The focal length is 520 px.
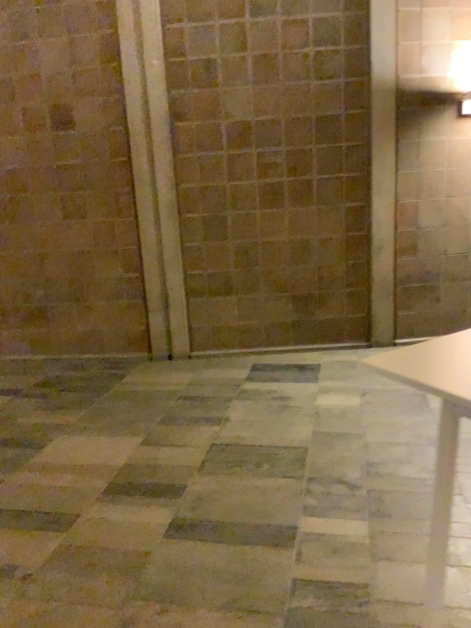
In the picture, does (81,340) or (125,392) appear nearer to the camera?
(125,392)

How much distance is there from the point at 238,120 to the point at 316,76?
29.2 inches

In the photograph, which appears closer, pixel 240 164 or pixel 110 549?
pixel 110 549

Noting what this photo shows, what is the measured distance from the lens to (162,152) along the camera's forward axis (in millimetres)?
4457

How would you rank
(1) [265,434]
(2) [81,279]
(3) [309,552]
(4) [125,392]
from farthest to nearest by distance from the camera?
(2) [81,279] > (4) [125,392] > (1) [265,434] > (3) [309,552]

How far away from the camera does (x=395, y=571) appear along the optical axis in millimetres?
2023

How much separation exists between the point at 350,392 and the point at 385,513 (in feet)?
4.92

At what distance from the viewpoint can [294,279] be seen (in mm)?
4719

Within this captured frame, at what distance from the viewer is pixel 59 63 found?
4434 millimetres

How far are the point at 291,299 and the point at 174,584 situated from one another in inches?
120

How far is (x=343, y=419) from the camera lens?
3416 millimetres

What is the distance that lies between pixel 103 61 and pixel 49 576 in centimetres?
390

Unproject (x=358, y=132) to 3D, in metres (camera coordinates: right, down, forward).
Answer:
(1.05, -1.49, 4.44)

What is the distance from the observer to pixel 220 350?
4930mm

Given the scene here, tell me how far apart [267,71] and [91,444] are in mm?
3243

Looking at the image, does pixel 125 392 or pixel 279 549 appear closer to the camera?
pixel 279 549

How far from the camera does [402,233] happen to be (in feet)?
15.2

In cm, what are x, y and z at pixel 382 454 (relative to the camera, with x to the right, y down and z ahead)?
(84, 83, 293)

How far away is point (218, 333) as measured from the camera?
15.9ft

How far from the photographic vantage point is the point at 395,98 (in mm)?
4410

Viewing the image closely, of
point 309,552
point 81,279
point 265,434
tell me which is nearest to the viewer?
point 309,552

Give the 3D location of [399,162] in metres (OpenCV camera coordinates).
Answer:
(1.44, -1.26, 4.53)

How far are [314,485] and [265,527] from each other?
0.42 metres
